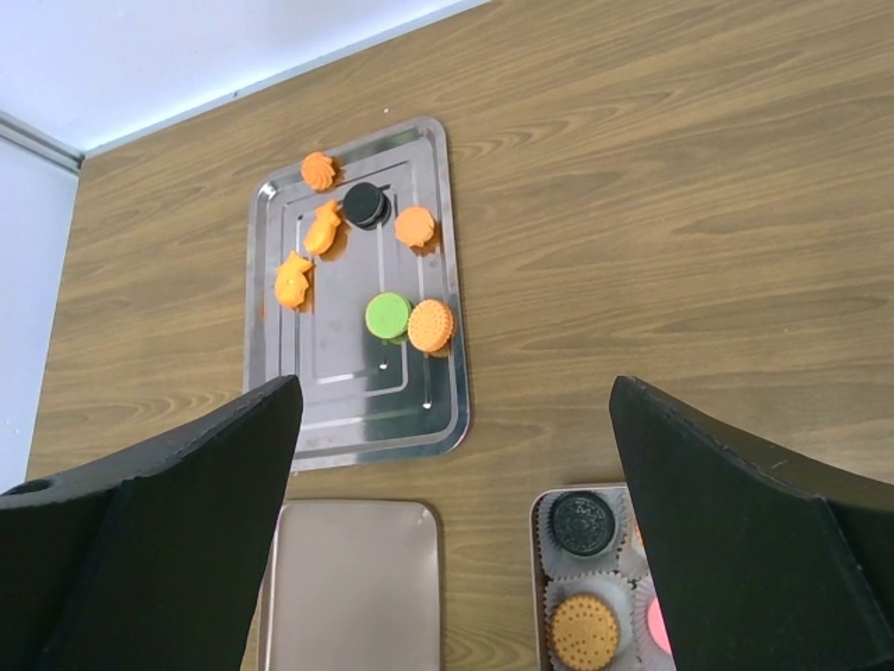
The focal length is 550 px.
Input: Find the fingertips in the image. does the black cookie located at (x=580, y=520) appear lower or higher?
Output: Lower
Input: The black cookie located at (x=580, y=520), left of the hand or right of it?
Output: Right
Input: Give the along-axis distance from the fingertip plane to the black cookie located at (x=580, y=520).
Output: About 2.8 in
